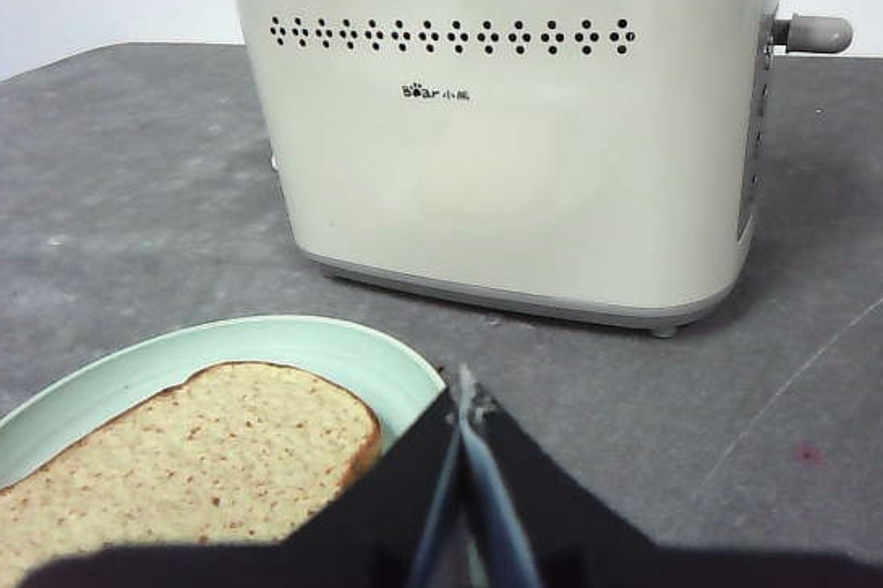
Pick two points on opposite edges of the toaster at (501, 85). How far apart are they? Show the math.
Actual size ≈ 23.2 cm
Edge pixels: (250, 56), (761, 116)
Size in the image = sqrt((761 - 250)^2 + (116 - 56)^2) = 515 px
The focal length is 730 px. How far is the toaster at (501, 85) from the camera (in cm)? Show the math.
Distance = focal length * actual size / size in the image = 730 * 23.2 / 515 = 32.9 cm
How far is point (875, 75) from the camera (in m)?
0.62
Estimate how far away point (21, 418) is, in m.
0.30
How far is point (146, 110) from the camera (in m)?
0.73
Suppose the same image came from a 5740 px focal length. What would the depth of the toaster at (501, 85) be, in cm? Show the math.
Distance = focal length * actual size / size in the image = 5740 * 23.2 / 515 = 258.6 cm
